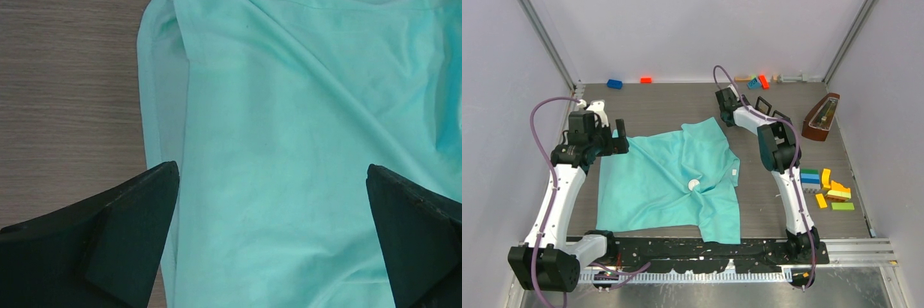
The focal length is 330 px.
[request] Exercise: find the lateral displacement from the fingertips to the clothing seen at x=320, y=120.
(a) 0.049 metres to the left (b) 0.049 metres to the right
[reply] b
[request] How far away along the pointing direction is the clothing seen at x=320, y=120 from the gripper fingertips?
(a) 0.072 metres (b) 0.017 metres (c) 0.145 metres (d) 0.035 metres
[reply] c
